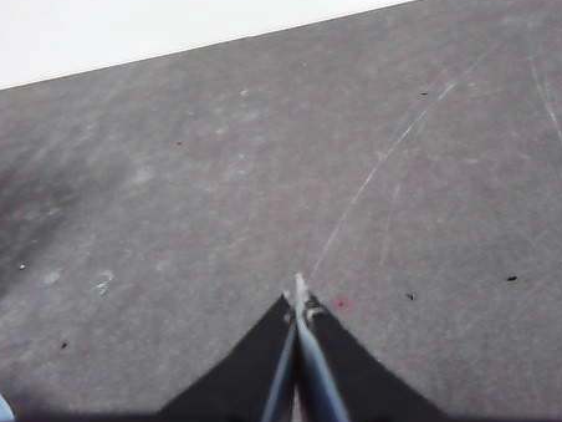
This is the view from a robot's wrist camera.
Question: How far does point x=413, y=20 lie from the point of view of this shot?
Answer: around 654 mm

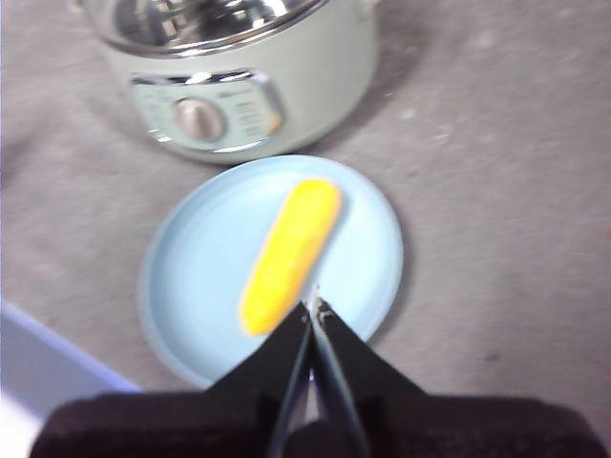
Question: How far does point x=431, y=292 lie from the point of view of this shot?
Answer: around 319 mm

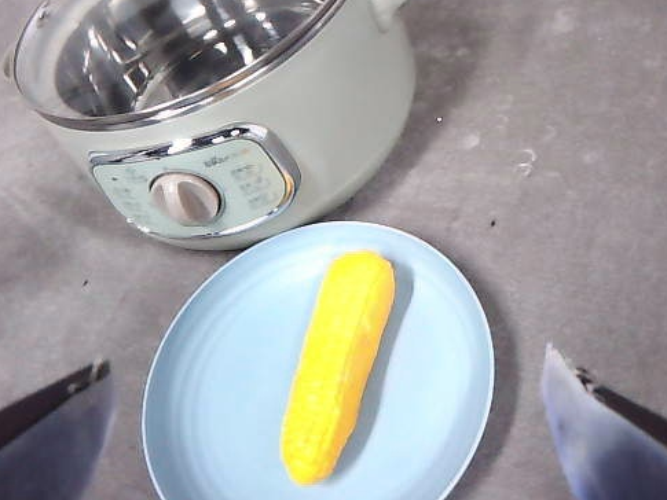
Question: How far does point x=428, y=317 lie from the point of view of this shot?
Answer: around 355 mm

